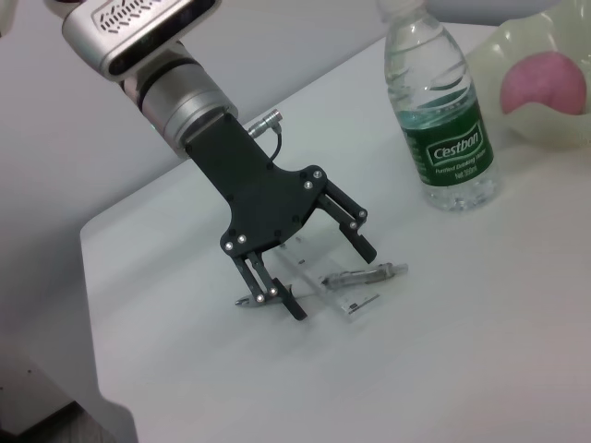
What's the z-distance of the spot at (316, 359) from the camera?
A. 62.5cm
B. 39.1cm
B
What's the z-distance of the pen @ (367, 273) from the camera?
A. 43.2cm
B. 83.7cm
A
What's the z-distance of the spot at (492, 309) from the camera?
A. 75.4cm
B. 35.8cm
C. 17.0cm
B
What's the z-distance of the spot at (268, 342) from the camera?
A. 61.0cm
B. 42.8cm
B
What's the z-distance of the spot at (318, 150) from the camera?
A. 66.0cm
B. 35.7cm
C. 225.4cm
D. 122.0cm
A
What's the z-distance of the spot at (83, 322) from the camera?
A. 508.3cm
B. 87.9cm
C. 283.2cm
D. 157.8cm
B
